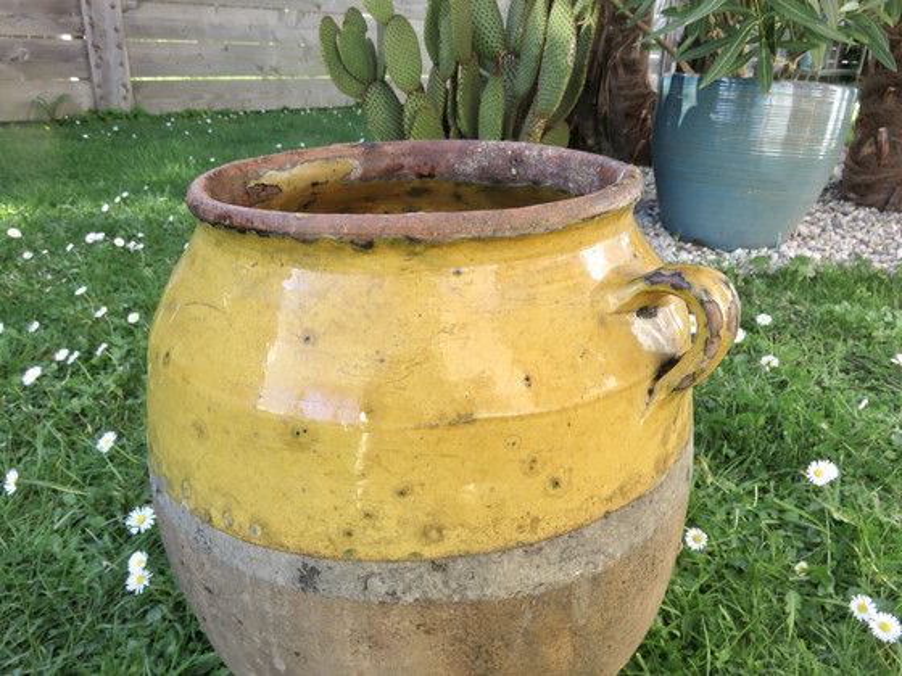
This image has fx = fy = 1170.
How far is the pot handle at pixel <707, 317> from me, looking through this camera? Answer: Somewhere near 59.2 cm.
please estimate depth for the spot at pixel <620, 414> Answer: That's 59.5 cm.
Give me the range from the camera to the spot at pixel <372, 469>. Answer: Maybe 57.1 cm.
For the log: distance between the pot handle at pixel <707, 317> and the spot at pixel <372, 469>? Answer: Around 18.5 cm.
the depth at the spot at pixel <521, 251>? Answer: Around 57.9 cm.
Checking: how far is the spot at pixel <599, 514> from my camera right now? Answer: It's about 60.0 cm away.
How much distance lies between the spot at pixel <620, 414> and the spot at pixel <521, 251>, point to point? Answer: About 9.8 cm, straight-line.
